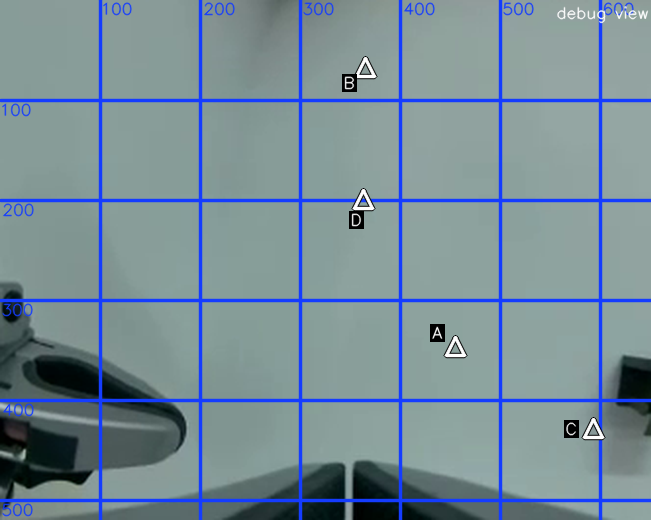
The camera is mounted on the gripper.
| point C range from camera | 377 mm |
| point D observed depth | 712 mm |
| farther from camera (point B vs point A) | Point B |
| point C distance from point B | 1051 mm |
